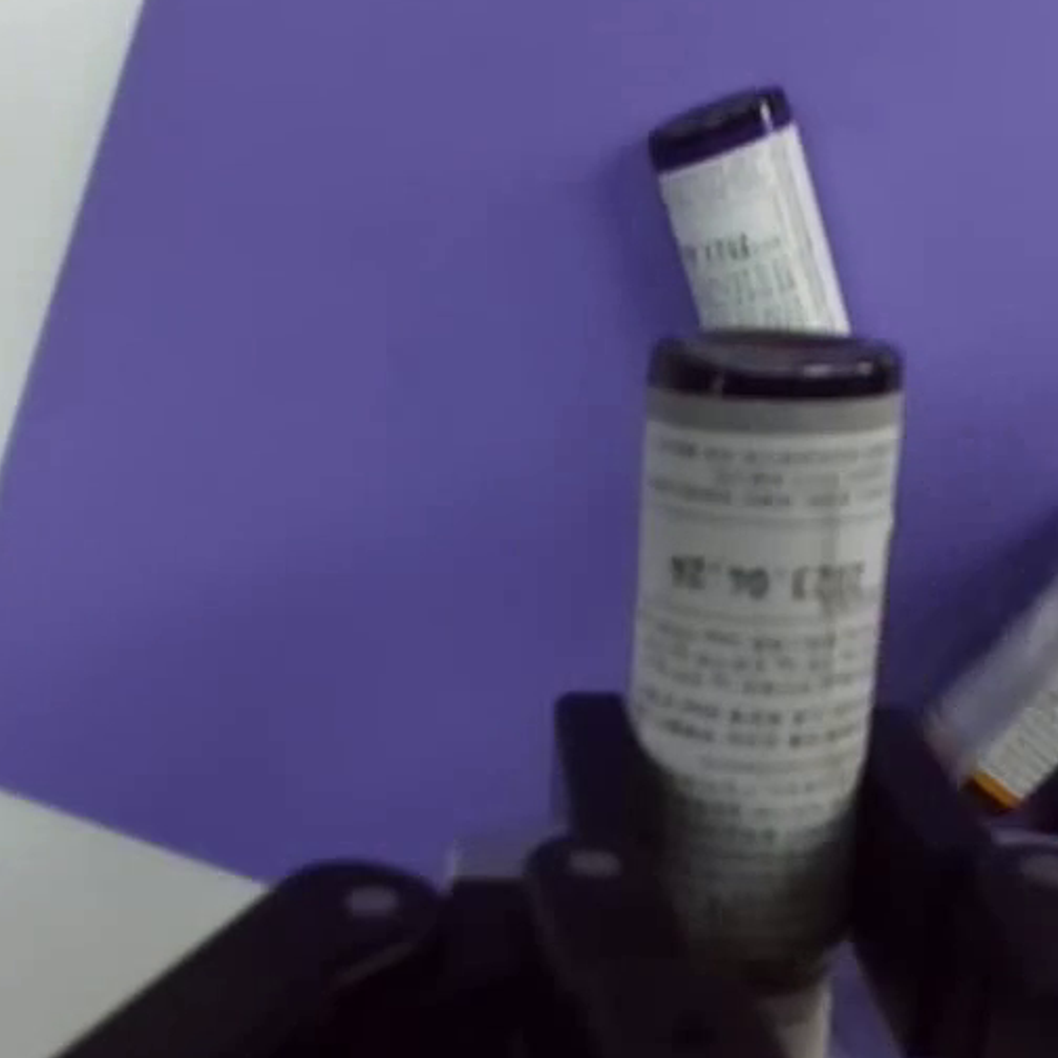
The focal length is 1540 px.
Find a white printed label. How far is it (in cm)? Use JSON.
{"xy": [737, 200], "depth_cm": 25.2}
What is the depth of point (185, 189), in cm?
27.5
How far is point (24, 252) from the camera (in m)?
0.28
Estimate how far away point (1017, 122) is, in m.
0.27
